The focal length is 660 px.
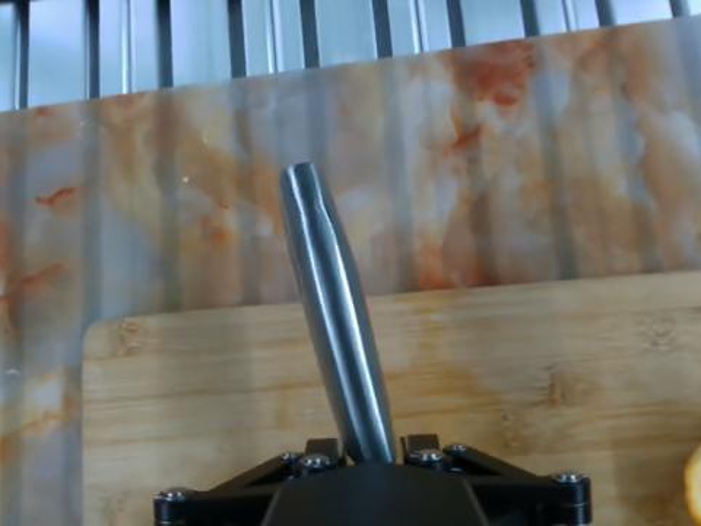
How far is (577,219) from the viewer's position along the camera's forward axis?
1.084 ft

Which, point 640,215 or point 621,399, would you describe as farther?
point 640,215

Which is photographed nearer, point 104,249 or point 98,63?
point 104,249

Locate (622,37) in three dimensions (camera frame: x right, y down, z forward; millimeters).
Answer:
(145, -120, 349)

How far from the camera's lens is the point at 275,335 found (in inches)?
12.48

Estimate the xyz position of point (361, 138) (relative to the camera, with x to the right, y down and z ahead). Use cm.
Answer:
(0.6, -6.6, 34.9)

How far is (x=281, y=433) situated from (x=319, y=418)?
19 mm

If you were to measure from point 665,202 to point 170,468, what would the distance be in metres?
0.273

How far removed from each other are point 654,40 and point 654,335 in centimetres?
16.0

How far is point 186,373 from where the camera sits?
1.036ft

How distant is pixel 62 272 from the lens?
0.347 m

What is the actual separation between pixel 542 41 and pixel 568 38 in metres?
0.014

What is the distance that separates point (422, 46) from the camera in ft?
1.180

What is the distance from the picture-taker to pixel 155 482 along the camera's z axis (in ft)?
1.002

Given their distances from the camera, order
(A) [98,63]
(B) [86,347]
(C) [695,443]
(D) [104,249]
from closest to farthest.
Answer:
(C) [695,443]
(B) [86,347]
(D) [104,249]
(A) [98,63]

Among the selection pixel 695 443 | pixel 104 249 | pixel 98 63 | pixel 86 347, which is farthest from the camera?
pixel 98 63

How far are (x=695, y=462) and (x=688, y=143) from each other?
0.531 ft

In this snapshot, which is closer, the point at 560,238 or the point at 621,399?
the point at 621,399

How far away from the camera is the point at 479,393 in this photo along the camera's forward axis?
11.92 inches

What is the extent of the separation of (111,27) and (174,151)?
85mm

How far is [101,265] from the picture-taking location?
34.6 cm

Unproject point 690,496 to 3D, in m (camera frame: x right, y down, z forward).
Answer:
(0.138, 0.095, 0.263)

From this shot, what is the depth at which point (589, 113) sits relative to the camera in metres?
0.342
